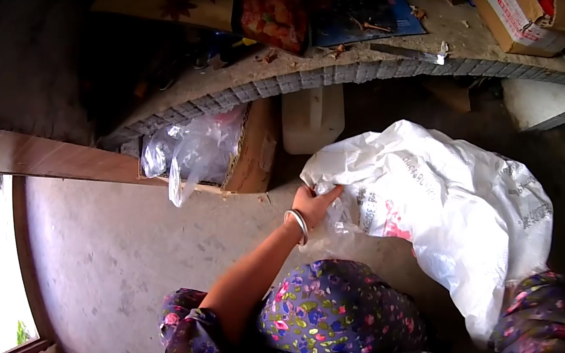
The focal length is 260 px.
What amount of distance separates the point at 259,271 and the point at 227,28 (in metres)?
0.32

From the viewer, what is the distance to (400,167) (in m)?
0.38

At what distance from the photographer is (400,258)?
61.7cm

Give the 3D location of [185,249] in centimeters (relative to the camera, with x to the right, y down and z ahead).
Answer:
(-30.5, 21.5, 75.3)

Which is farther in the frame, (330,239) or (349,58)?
(330,239)

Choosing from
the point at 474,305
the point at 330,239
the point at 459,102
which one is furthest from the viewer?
the point at 459,102

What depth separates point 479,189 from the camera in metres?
0.28

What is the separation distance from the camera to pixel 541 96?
434mm

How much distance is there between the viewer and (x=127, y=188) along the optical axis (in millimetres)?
800

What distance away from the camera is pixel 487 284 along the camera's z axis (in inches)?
8.91

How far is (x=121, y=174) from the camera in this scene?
39.3cm

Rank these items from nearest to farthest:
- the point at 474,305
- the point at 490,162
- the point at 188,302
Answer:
the point at 474,305, the point at 490,162, the point at 188,302

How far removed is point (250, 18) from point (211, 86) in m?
0.09

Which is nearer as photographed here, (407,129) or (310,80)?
(310,80)

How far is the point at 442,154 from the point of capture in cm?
32.3

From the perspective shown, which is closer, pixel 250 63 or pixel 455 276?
pixel 250 63

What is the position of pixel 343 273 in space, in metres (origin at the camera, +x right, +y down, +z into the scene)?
(0.068, 0.111, 0.281)

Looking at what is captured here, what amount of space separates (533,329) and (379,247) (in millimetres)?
503

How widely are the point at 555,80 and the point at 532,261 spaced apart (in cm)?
29.1

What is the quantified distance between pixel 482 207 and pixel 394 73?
204 millimetres

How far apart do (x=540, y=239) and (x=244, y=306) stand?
43.5 cm

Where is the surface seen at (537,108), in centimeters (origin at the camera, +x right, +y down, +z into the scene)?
(70.5, -22.7, 46.4)

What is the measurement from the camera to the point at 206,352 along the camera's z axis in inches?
10.28
